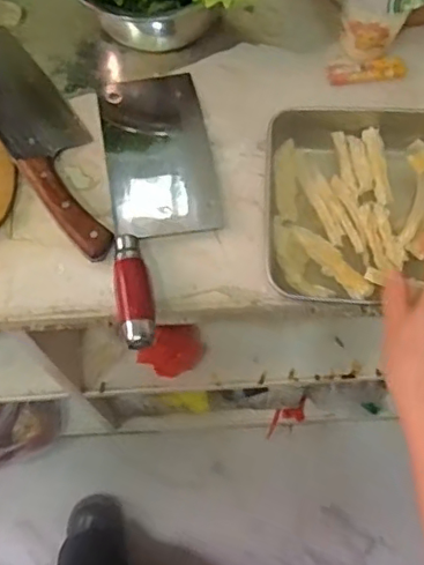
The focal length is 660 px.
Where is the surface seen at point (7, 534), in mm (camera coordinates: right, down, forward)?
(-357, 438, 1137)

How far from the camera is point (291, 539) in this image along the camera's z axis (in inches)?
46.99

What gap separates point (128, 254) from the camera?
1.865ft

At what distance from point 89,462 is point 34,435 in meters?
0.11

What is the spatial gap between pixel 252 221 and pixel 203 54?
0.19 metres

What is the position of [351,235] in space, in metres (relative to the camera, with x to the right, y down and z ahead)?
(0.120, -0.041, 0.572)

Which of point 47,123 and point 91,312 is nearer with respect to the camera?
point 91,312

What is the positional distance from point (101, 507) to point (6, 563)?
7.40 inches

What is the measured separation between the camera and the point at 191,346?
33.73 inches

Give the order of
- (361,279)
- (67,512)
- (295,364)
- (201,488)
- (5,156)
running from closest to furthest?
(361,279) < (5,156) < (295,364) < (67,512) < (201,488)

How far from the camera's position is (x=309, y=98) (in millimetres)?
656

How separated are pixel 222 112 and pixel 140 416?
0.63 metres

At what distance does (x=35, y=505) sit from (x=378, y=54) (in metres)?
0.91

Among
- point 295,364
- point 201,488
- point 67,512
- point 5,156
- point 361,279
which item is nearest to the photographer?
point 361,279

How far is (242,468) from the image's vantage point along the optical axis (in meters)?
1.23

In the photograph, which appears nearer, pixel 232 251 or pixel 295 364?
pixel 232 251

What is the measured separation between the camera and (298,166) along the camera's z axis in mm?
589

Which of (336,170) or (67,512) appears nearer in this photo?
(336,170)

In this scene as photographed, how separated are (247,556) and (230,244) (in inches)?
32.04

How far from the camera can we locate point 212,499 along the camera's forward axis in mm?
1236

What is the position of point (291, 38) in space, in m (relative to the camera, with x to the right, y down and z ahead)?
(0.086, -0.265, 0.714)

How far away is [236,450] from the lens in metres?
1.23

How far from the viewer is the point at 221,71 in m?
0.67
